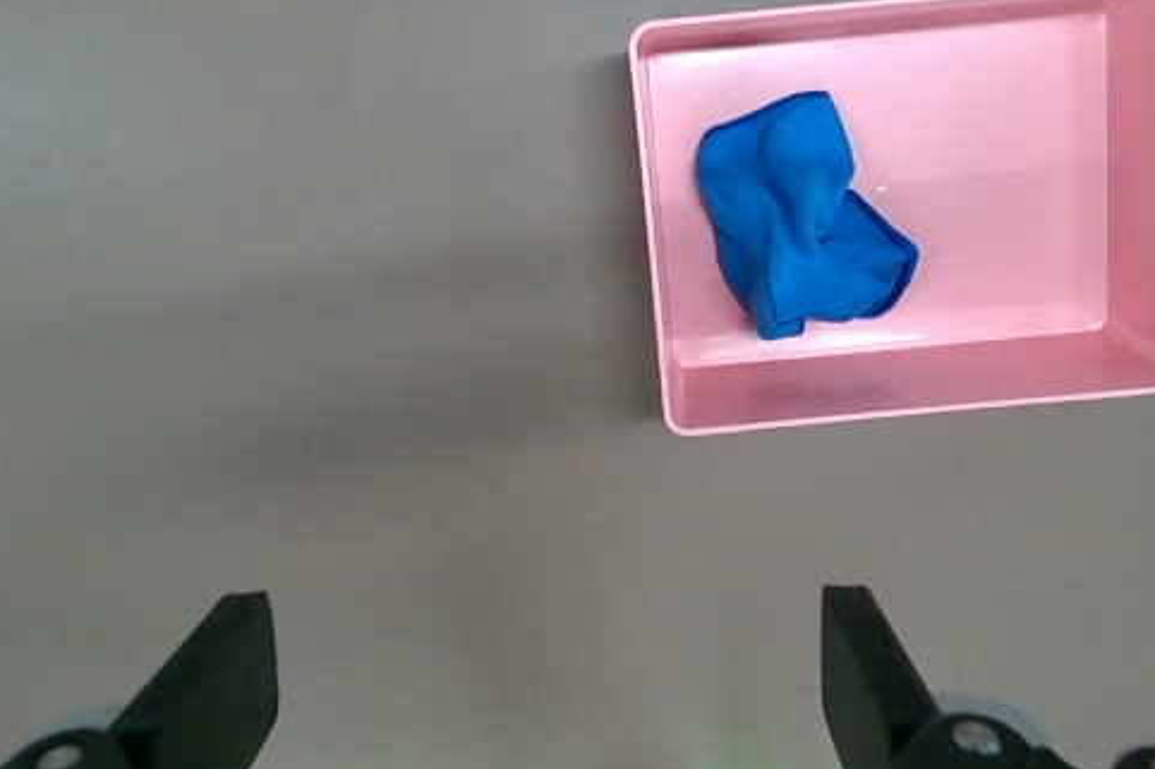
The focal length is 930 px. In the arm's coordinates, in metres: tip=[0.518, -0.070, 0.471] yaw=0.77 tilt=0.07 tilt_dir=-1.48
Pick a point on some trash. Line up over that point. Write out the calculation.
Trash: at (796, 214)
Spot straight below the gripper: (617, 237)
Gap right in the image ≈ 0.109 m
Gap up in the image ≈ 0.022 m
Image right, in the arm's axes = (cos(yaw), sin(yaw)) = (cos(0.77), sin(0.77)) = (0.718, 0.696)
Image up, in the arm's axes = (-sin(yaw), cos(yaw)) = (-0.696, 0.718)
Move = gap right × image right + gap up × image up = 0.109 × (0.718, 0.696) + 0.022 × (-0.696, 0.718) = (0.063, 0.092) m
New position = tip + move = (0.518, -0.070) + (0.063, 0.092) = (0.581, 0.022) m
Length of the move = √(0.063² + 0.092²) = 0.112 m
Lined up to begin with (within 0.02 m)? 0.112 ≥ 0.02, so no
